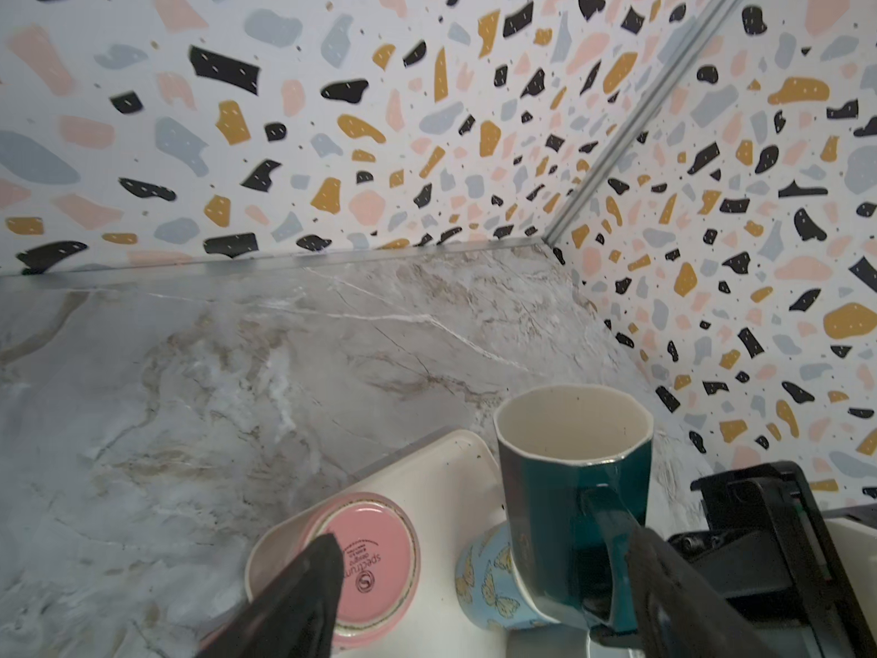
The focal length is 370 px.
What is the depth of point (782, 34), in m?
0.596
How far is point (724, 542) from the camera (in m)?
0.165
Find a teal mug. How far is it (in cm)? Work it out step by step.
Location: (572, 498)
Endpoints: (506, 506), (646, 508)
Size in pixels = sqrt((646 - 506)^2 + (508 - 506)^2) = 140 px
True size: about 6.9 cm
Depth = focal length * true size / size in pixels = 370 * 6.9 / 140 = 18.2 cm
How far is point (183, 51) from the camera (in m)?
0.302
